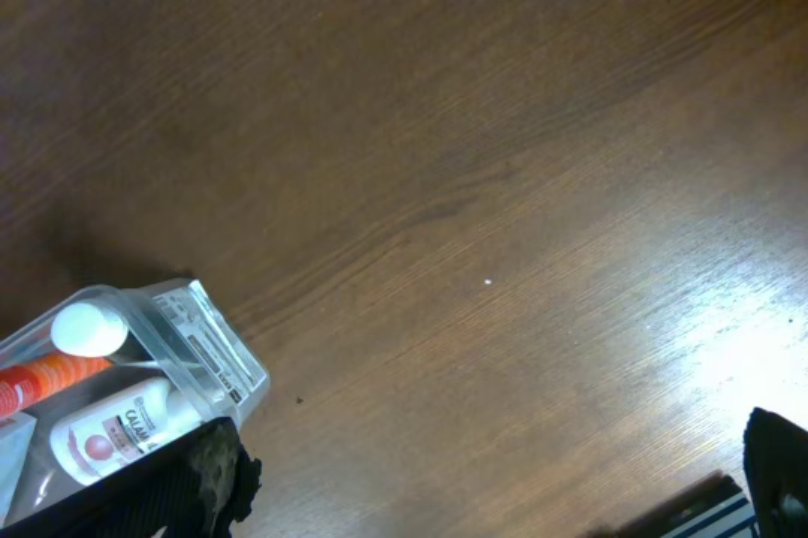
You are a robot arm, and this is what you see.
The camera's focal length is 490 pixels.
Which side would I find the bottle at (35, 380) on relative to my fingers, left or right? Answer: left
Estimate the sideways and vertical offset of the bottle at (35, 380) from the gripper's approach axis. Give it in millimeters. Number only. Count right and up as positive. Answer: -277, -119
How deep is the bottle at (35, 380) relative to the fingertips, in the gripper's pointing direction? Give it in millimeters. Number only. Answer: 171
